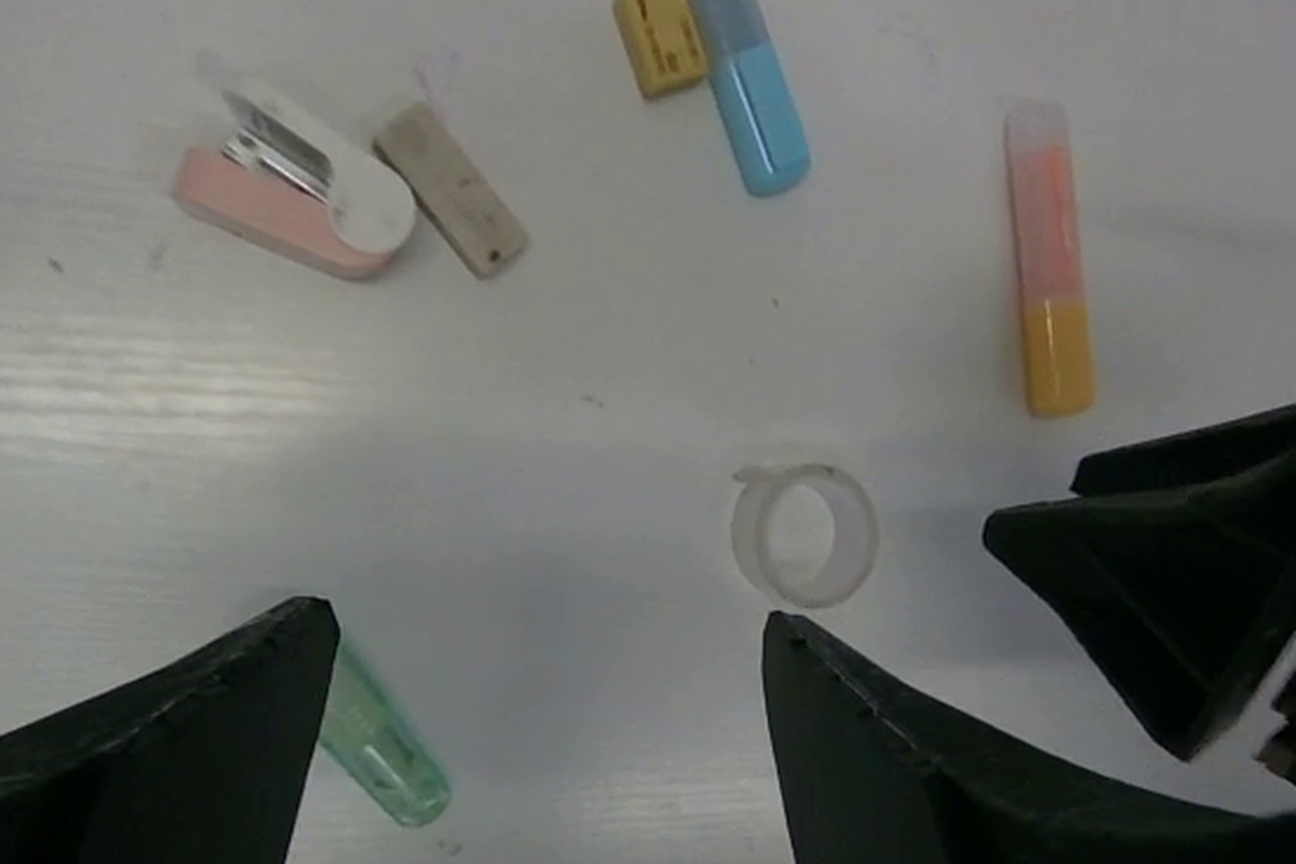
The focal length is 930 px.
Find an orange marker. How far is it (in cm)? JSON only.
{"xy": [1053, 289], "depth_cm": 34.9}
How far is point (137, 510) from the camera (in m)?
0.279
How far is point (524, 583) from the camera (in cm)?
31.4
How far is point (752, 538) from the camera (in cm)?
33.6
